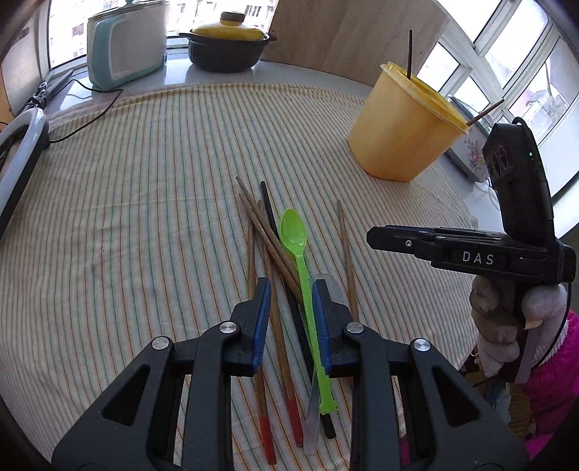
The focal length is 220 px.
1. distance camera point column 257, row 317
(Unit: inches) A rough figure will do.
Depth: 3 in.
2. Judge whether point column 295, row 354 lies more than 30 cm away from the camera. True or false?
False.
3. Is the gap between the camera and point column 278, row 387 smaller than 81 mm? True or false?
False.
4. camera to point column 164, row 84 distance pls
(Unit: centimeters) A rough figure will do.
Its depth is about 27 cm.
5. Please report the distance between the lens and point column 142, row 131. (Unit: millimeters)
Point column 142, row 131 sits about 207 mm away.
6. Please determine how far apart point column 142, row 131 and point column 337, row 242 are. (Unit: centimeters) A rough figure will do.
About 26 cm.
